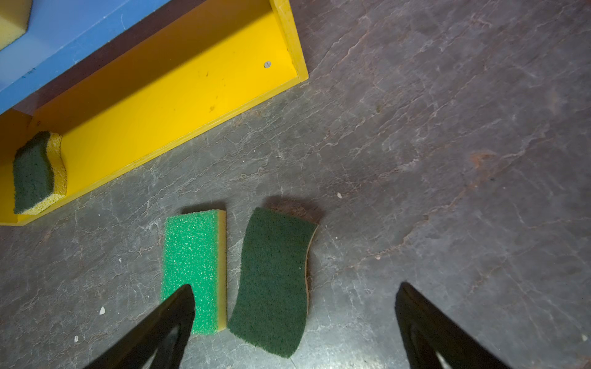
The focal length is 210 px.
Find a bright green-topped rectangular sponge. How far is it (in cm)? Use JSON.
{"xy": [194, 252], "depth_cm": 22.3}
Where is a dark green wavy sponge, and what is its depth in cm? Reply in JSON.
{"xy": [267, 320], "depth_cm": 18.3}
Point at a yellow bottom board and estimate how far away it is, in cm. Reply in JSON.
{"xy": [194, 76], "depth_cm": 29.5}
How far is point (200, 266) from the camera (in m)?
0.218
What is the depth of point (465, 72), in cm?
20.9
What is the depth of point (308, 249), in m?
0.202
